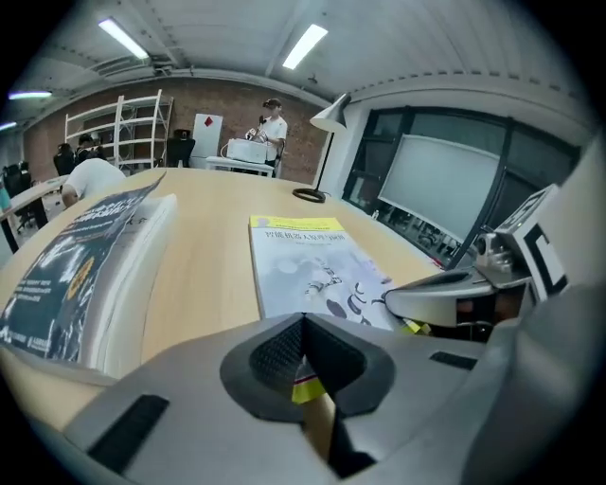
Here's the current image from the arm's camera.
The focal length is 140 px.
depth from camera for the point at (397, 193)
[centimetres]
About 202.8 centimetres from the camera.
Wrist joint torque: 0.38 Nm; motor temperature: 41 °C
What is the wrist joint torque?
The wrist joint torque is 0.38 Nm.
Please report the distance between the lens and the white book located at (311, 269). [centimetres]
I'd estimate 17.8 centimetres.
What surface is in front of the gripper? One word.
Table
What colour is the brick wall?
The brick wall is brown.
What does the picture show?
A gripper is in front of some books and a lamp on a wooden table, with people in the room behind.
